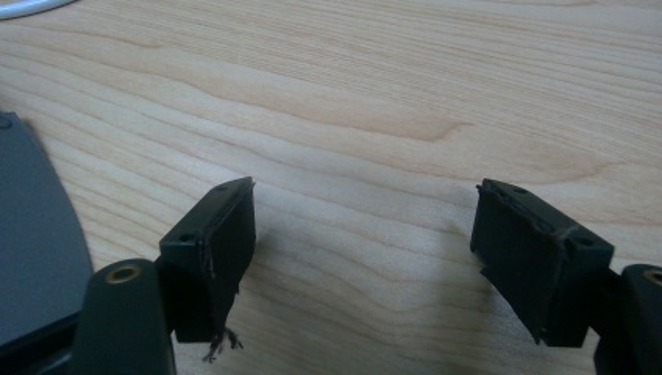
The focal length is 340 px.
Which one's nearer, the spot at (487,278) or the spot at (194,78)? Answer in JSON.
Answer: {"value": "spot at (487,278)"}
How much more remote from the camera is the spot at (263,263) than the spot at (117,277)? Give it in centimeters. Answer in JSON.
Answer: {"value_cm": 4.3}
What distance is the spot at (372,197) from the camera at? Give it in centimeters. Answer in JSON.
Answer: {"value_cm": 11.6}
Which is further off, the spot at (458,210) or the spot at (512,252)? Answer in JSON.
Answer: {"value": "spot at (458,210)"}
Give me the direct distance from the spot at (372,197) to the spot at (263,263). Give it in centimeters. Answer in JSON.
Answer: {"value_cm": 4.2}
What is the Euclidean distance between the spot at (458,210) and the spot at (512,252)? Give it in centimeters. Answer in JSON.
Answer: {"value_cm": 3.8}
